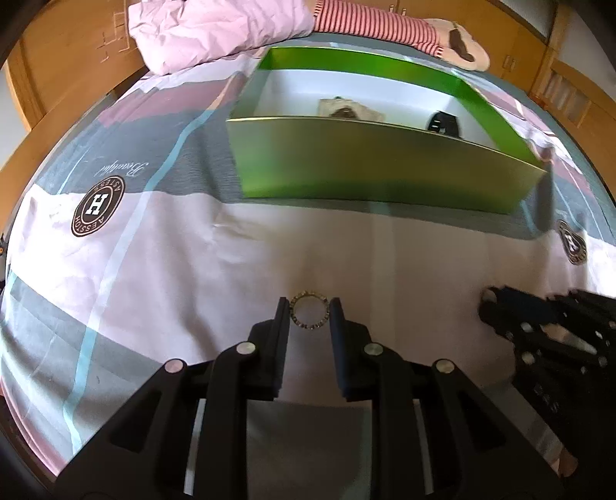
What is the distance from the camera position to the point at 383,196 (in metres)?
0.175

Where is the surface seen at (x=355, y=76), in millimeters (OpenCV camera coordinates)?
(63, -224, 252)

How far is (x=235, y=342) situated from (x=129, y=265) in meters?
0.106

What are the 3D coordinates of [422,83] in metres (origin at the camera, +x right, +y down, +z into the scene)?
(0.162, -0.228, 0.248)

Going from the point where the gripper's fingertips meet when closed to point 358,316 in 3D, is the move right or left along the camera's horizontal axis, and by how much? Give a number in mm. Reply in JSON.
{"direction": "right", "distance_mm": 31}

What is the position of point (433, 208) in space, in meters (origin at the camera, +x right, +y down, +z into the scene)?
(0.107, -0.031, 0.181)

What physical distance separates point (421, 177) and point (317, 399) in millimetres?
163

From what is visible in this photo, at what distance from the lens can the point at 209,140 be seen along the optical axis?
218 millimetres

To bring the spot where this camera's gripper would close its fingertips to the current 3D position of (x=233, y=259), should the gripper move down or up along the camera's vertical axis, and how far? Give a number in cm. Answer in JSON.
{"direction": "up", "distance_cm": 2.5}

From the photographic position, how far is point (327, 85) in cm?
26.6

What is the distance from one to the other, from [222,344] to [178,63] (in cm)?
56.4

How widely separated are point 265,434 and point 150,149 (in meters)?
0.295

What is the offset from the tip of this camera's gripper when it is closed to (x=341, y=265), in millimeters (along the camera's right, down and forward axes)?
(22, -21, 22)

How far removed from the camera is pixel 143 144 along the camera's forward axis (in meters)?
0.223

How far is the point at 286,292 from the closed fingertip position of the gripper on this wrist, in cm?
1.9

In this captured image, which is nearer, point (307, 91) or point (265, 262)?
point (265, 262)

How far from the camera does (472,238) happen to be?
17.0cm

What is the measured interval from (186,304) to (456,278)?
0.190m

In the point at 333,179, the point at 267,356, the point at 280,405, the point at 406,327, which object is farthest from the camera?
the point at 333,179

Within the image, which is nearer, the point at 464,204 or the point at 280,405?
the point at 280,405

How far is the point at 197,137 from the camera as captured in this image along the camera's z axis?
22.2 cm

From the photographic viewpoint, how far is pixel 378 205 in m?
0.177

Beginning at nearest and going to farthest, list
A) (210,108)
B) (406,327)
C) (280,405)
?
(280,405)
(406,327)
(210,108)

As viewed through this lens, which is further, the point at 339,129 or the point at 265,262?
the point at 265,262

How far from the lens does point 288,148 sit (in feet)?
0.453

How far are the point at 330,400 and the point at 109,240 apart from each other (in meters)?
0.213

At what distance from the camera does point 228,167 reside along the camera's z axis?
197 millimetres
